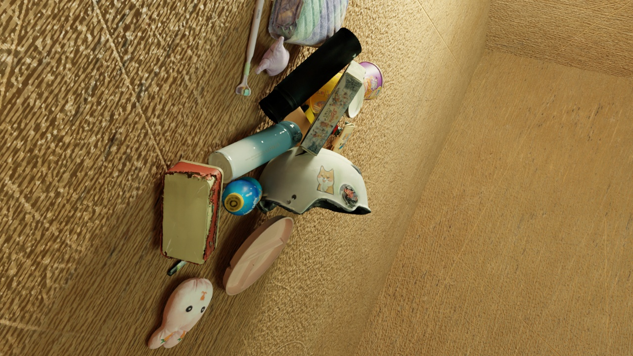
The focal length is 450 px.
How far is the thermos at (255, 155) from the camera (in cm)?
91.1
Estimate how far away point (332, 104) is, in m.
0.96
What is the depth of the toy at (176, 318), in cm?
90.1
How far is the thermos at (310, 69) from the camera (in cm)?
96.3
